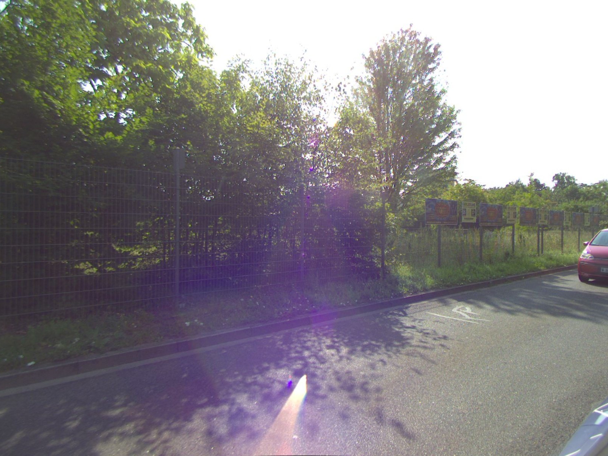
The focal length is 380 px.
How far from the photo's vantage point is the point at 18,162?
4.59m

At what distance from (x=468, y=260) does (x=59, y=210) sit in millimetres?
10728

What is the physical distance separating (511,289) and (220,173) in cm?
695

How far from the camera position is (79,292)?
19.2ft

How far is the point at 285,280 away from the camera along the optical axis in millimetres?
8392

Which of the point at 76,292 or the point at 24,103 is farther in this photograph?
the point at 76,292

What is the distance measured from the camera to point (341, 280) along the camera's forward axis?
27.4 feet

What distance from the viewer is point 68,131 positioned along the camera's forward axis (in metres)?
5.34

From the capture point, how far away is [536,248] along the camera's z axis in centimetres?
1703

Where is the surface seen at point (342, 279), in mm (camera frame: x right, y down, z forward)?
(888, 1132, 8675)

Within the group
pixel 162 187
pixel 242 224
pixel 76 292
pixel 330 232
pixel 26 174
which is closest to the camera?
pixel 26 174

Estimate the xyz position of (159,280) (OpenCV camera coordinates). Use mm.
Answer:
(-3096, 1072, 8076)

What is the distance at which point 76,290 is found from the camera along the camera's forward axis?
6.55 m

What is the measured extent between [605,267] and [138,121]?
11.4 meters

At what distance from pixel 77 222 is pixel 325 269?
199 inches

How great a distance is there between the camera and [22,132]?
202 inches

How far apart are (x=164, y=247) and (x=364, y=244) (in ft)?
15.4

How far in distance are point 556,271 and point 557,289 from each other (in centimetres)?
444

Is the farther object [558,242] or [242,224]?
[558,242]

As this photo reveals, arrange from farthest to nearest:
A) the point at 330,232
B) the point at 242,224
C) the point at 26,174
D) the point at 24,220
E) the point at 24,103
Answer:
1. the point at 330,232
2. the point at 242,224
3. the point at 24,220
4. the point at 24,103
5. the point at 26,174

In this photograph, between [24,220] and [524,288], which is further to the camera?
[524,288]

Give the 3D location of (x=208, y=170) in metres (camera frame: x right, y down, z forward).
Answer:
(-1.72, -1.00, 6.82)

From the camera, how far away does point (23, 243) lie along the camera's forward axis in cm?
505
